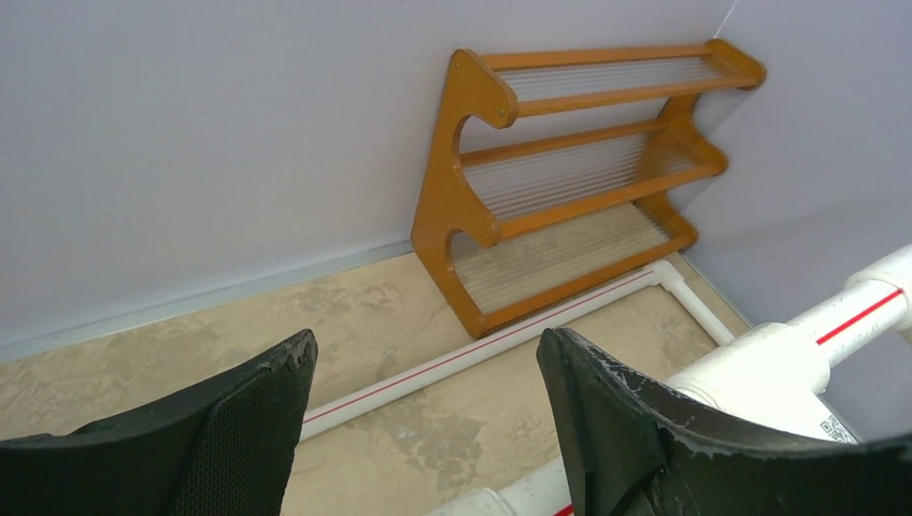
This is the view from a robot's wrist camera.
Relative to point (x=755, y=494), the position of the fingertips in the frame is higher.
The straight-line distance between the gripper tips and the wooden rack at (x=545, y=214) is 43 cm.
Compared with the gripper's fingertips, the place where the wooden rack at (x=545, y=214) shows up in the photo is higher.
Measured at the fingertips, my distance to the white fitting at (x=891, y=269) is 24 cm.
